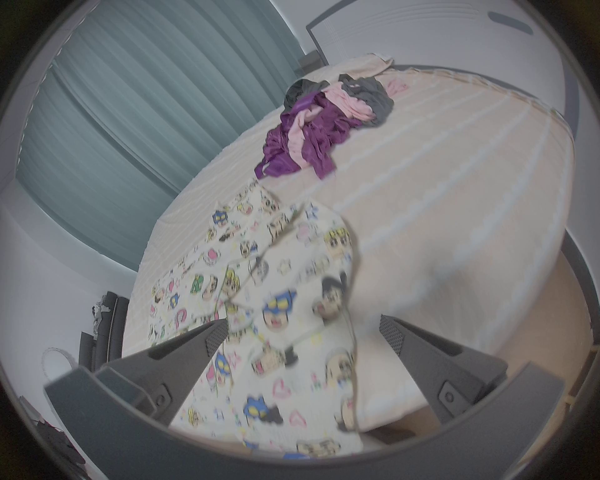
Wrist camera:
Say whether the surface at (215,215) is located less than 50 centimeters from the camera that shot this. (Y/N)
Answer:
Y
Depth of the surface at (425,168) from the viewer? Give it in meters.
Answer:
Roughly 0.191 meters
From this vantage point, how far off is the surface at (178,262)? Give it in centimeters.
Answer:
Roughly 43.9 centimeters
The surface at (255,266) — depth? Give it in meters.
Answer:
Roughly 0.250 meters
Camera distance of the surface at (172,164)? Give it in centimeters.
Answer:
Roughly 117.9 centimeters
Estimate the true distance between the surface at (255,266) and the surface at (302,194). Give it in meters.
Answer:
Roughly 0.151 meters
